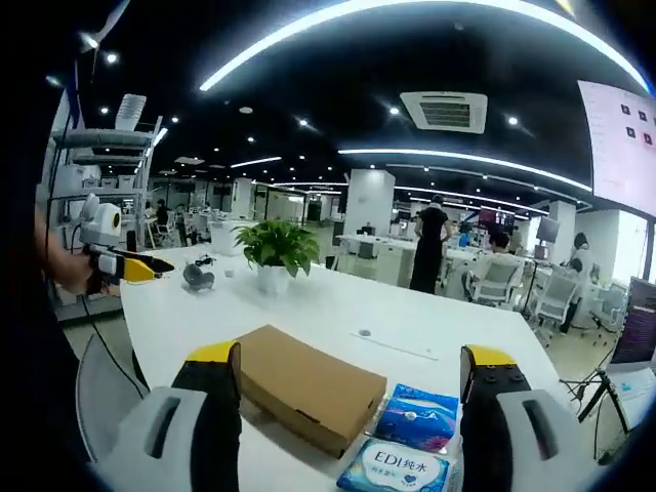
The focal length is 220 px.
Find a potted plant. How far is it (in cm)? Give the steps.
Location: (283, 248)
Endpoints: (264, 220), (294, 277)
Apparent size = √((294 − 264)² + (277 − 220)²) = 64 px
Actual size ≈ 26.6 cm
Distance from the camera = focal length × actual size ÷ apparent size = 220 × 26.6 ÷ 64 = 91.4 cm
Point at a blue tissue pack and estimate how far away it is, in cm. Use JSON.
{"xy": [417, 419], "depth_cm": 25.9}
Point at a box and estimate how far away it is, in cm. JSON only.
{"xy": [322, 397], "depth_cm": 27.2}
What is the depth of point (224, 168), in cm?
548.8
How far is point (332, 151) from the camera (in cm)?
458.3
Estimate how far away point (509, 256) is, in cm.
185.1
